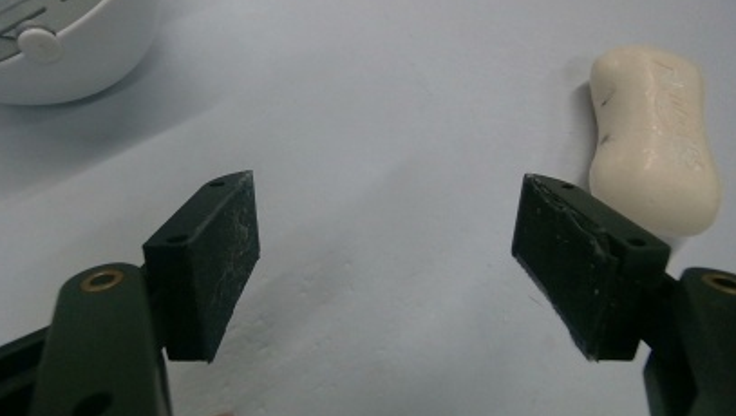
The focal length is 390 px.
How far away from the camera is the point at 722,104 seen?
0.22m

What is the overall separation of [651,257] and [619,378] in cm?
10.4

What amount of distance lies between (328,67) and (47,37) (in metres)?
0.10

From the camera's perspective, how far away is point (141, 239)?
0.14 m

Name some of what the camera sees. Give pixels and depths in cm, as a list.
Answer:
- bar (655, 134): 16.1 cm

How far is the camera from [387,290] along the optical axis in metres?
0.15

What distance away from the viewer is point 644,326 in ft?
0.24

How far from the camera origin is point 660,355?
0.229 ft

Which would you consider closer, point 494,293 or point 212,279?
point 212,279

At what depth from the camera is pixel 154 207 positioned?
0.14 m

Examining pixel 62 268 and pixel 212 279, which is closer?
pixel 212 279

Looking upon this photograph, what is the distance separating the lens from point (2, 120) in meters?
0.15

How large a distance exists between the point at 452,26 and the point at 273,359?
184 millimetres

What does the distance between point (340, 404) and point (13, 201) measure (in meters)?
0.14

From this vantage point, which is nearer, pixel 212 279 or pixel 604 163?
pixel 212 279

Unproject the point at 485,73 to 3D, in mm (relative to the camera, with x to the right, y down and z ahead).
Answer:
(60, -69, 200)

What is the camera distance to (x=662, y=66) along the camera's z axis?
17.7cm

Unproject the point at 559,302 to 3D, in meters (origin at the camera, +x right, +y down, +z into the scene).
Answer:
(0.044, 0.022, 0.090)
